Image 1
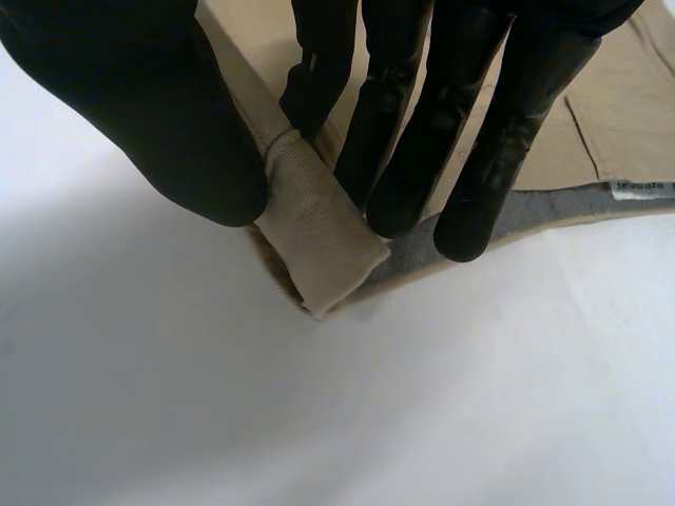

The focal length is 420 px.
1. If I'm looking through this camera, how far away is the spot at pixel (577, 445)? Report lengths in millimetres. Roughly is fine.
189
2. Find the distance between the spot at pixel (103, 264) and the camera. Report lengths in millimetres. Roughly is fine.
143
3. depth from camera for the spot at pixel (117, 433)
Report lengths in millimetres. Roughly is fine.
131
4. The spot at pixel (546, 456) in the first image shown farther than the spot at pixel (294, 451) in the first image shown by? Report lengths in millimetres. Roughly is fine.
37
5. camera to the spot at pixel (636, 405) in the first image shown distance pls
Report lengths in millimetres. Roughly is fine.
210
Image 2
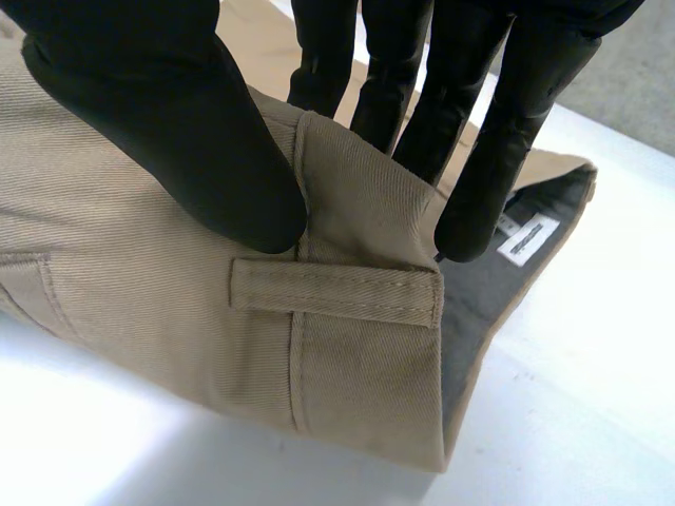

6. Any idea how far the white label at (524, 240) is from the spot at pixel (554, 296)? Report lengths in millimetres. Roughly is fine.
41
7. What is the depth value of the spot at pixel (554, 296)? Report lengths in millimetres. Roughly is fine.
235
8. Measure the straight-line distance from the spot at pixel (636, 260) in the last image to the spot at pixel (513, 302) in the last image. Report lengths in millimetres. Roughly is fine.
139
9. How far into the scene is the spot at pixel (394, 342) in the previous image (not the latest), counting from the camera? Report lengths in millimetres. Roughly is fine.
170
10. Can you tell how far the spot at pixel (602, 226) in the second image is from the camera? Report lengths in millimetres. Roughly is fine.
319
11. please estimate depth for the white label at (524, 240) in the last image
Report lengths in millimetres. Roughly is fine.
260
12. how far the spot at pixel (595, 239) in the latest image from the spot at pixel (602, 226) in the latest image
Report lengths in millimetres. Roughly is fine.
29
